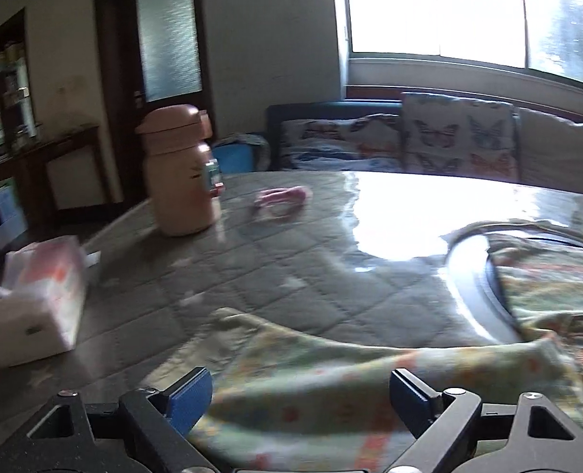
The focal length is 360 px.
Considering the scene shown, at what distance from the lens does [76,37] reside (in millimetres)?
1982

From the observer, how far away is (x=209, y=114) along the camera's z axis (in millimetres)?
2081

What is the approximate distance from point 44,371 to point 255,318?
0.176m

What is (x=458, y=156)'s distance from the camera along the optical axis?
5.211ft

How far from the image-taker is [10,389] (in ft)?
0.628

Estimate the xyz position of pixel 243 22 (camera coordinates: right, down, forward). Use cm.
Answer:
(-28.2, -127.1, 180.3)

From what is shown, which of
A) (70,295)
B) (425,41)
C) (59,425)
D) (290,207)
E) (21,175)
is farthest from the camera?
(425,41)

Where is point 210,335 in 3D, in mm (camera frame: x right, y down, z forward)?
(-55, 66, 229)

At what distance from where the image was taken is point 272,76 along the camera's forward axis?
191.5cm

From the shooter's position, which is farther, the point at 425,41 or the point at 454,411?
the point at 425,41

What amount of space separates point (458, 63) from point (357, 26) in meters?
0.786

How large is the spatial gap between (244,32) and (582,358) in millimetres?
2151

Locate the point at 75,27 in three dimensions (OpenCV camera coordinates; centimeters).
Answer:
(-159.7, -163.6, 194.5)

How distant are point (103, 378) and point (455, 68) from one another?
269.3 cm

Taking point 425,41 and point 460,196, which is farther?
point 425,41

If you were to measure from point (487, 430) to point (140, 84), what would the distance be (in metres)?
2.821

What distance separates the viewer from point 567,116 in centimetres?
182.5

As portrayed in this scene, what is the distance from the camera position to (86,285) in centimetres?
31.3

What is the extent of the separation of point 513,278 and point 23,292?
16.15 inches

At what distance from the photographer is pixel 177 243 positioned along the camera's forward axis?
39.4cm

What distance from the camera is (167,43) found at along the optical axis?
7.325ft

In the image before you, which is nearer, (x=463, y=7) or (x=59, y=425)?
(x=59, y=425)

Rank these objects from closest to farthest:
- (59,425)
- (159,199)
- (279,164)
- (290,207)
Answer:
1. (59,425)
2. (159,199)
3. (290,207)
4. (279,164)
